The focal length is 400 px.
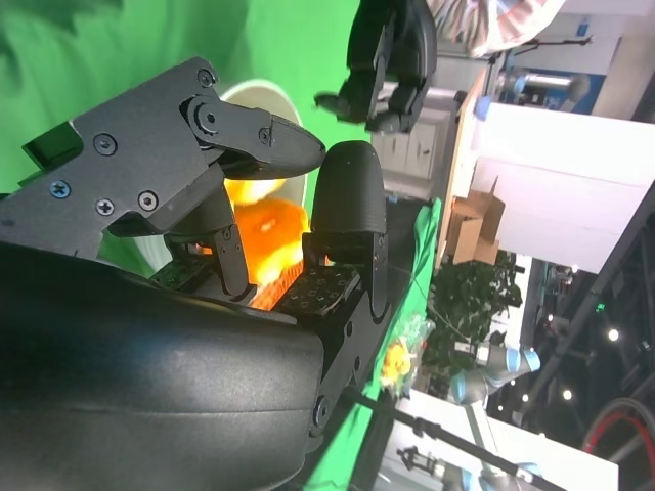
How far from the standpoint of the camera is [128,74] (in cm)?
28.3

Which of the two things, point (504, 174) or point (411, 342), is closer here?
point (411, 342)

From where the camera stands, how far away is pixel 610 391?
4.359 metres

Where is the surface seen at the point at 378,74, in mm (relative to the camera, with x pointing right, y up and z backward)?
(40, 148, -343)

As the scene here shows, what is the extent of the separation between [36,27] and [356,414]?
990 mm

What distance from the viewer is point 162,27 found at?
0.988 ft

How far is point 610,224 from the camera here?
2.640 metres

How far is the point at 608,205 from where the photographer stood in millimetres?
2575

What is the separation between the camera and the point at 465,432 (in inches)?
73.48

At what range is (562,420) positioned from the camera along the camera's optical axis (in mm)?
4993

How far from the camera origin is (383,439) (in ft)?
4.369

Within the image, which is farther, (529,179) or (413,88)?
(529,179)

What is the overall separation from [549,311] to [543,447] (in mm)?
3922

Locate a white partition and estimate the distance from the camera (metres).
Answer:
[568,195], 2.648 metres

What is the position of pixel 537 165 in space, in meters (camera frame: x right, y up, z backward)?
(1.365, 0.530, -2.619)

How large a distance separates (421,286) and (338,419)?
1.964 feet

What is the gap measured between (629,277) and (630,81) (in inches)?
84.42

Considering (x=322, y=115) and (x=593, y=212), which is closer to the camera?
(x=322, y=115)
